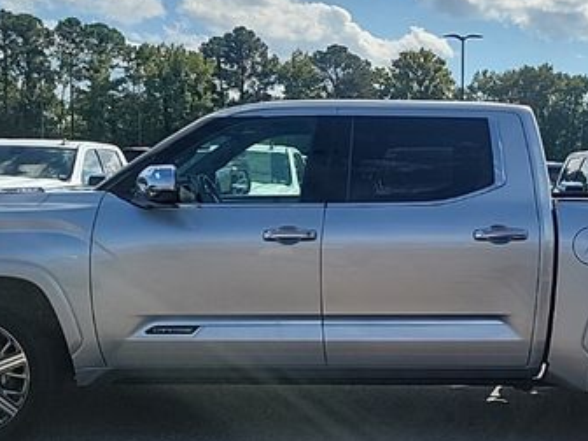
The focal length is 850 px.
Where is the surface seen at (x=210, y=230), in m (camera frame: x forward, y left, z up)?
(4.68, 0.45, -0.05)

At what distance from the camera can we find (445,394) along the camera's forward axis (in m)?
5.99

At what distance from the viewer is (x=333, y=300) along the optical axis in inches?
182

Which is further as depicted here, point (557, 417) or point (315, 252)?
point (557, 417)

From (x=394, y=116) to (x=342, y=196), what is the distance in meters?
0.60

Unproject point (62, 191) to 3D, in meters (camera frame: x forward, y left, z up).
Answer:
(5.09, 1.34, 0.17)

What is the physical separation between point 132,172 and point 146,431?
1595 millimetres

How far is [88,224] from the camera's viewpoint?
189 inches

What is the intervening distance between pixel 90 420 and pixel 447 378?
231cm

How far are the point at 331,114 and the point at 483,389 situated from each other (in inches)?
96.8

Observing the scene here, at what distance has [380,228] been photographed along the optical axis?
4.59 metres

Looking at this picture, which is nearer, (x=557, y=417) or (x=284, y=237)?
(x=284, y=237)

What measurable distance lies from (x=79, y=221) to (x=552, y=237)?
2588 mm

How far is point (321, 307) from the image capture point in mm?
4635

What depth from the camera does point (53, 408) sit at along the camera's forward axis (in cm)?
573

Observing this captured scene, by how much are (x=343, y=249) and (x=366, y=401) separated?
1685 millimetres

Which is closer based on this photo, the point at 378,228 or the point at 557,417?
the point at 378,228

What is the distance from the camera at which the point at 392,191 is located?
4.71 meters

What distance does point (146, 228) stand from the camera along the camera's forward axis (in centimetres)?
474

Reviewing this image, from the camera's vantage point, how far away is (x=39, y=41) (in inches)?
3216

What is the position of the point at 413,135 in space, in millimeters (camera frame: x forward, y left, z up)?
(4836, -686, 485)
